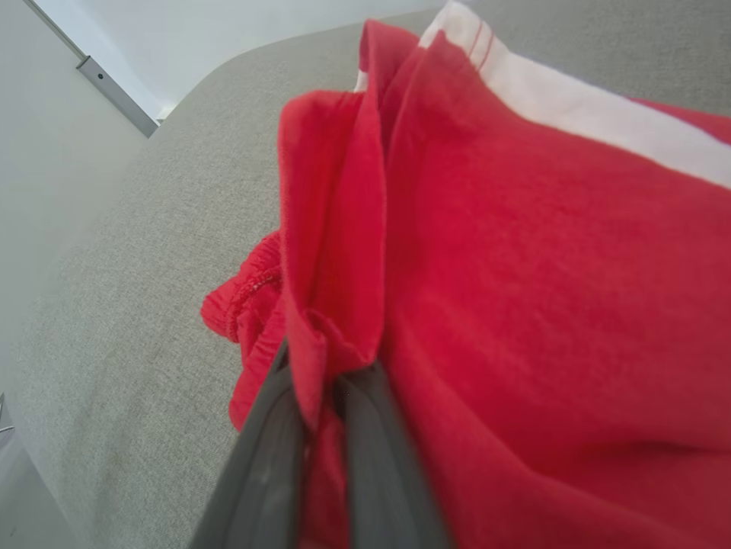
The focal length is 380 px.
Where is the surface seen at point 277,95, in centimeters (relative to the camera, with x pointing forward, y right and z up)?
(29.7, -7.1, 14.4)

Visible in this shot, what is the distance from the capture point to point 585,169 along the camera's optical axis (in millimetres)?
165

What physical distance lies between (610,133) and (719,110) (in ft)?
0.133

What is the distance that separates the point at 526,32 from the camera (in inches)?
9.43

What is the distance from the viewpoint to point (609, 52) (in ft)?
0.663

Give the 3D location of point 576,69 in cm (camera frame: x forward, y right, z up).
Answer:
(20.2, 11.1, 10.8)

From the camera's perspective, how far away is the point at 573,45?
21.5 centimetres

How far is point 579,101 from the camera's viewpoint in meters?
0.184

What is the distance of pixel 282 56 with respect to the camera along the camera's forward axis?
1.111ft

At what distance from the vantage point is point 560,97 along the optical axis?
0.188 metres

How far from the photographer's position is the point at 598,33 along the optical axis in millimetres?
216

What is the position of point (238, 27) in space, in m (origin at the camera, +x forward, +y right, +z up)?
(0.539, -0.188, 0.370)

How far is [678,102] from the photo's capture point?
16.6 cm
